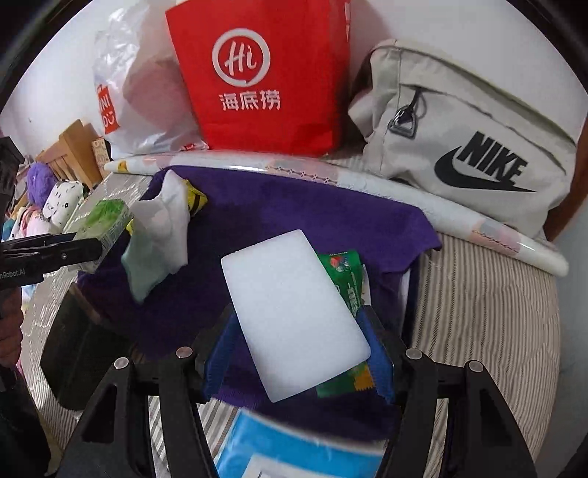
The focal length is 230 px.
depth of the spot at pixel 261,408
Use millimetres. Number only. 110
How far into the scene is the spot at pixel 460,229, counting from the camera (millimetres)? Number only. 204
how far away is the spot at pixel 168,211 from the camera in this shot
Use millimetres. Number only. 176
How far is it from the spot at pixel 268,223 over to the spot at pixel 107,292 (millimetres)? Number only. 209
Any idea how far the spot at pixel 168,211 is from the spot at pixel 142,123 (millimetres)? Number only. 242
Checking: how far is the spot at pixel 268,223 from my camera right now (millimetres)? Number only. 242
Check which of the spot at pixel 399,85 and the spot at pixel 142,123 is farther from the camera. spot at pixel 142,123
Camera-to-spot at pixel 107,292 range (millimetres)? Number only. 185
